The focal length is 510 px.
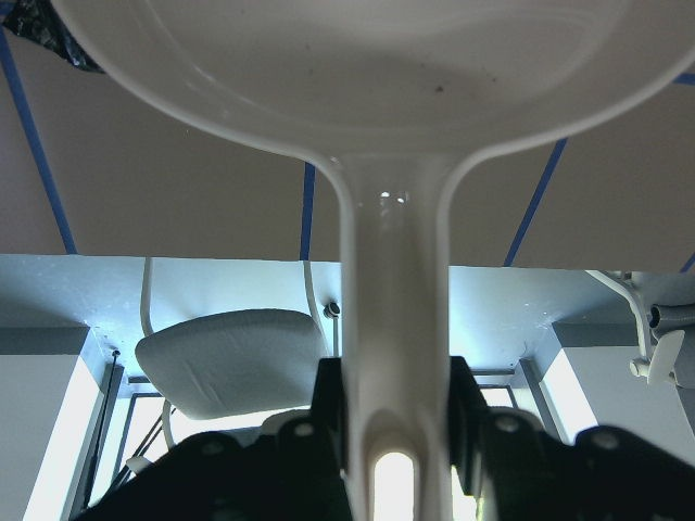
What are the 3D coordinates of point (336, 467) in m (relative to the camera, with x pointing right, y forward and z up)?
(-0.004, 0.096, -0.040)

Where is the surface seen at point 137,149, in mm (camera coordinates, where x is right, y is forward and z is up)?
(-193, 447, 97)

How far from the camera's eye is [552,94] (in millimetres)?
181

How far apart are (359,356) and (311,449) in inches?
1.61

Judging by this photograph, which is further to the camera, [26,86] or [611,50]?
[26,86]

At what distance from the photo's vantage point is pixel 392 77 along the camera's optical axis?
0.190m

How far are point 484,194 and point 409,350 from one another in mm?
412

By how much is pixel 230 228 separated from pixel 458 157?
1.326 ft

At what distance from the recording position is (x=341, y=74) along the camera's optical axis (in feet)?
0.621

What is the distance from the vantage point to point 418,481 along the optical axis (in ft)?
0.436

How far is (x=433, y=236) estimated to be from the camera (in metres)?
0.142

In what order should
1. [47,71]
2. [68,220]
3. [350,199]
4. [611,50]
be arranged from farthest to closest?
[68,220] > [47,71] > [611,50] > [350,199]

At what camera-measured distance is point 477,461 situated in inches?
4.29

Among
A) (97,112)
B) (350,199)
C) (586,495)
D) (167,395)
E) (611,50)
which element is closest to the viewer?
(586,495)

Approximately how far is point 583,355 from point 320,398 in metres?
2.207

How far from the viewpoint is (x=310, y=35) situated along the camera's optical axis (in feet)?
0.614

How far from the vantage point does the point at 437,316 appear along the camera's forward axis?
13.9cm

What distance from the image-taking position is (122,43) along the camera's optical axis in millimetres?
152

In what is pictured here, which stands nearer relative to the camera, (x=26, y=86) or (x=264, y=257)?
(x=26, y=86)

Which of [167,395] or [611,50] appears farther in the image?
[167,395]

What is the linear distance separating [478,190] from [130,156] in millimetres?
332

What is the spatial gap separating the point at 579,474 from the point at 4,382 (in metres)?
1.975

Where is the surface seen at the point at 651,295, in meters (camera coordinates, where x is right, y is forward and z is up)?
(0.735, 1.265, -0.092)
